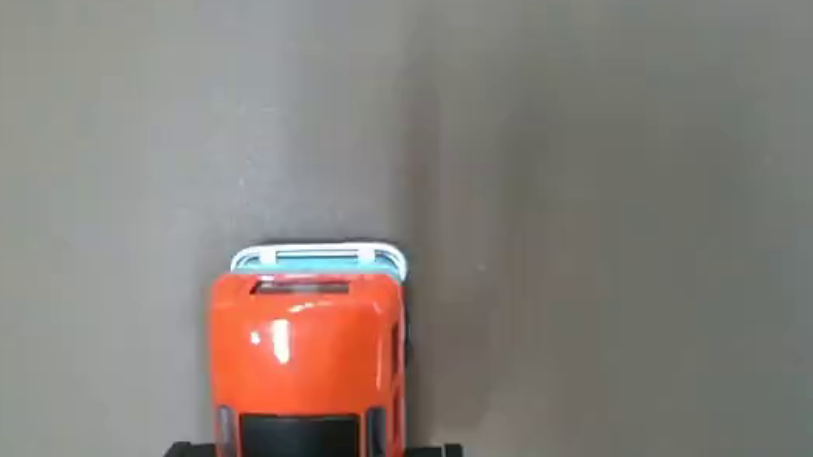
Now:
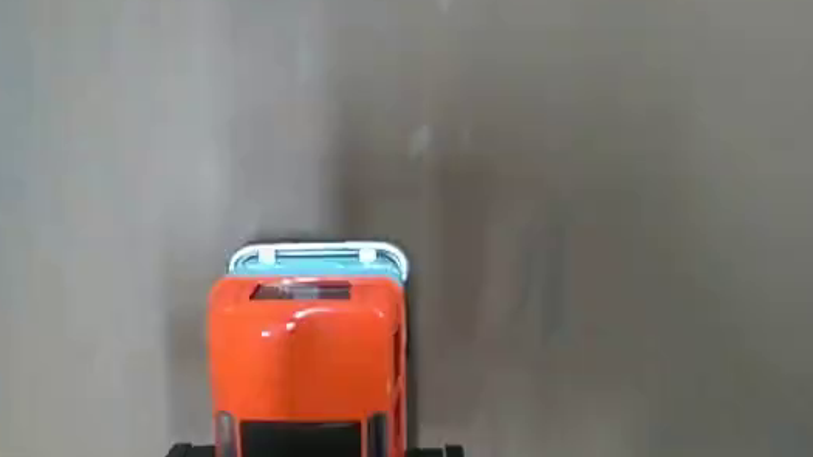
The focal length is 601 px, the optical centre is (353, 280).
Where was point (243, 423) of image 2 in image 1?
moved
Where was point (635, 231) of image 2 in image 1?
out of view
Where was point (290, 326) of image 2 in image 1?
moved
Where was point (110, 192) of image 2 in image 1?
out of view
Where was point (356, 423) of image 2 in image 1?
moved
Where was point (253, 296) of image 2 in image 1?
moved
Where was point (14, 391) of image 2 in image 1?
out of view
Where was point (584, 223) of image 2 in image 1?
out of view
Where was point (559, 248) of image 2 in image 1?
out of view
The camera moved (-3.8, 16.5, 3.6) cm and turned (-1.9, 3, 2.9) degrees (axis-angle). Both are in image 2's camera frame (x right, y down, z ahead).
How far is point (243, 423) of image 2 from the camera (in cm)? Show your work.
In image 1: it moved, so can't triangulate
Depth: about 12.9 cm
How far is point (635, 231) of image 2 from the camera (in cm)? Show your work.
In image 1: out of view, so can't triangulate
Depth: about 17.8 cm
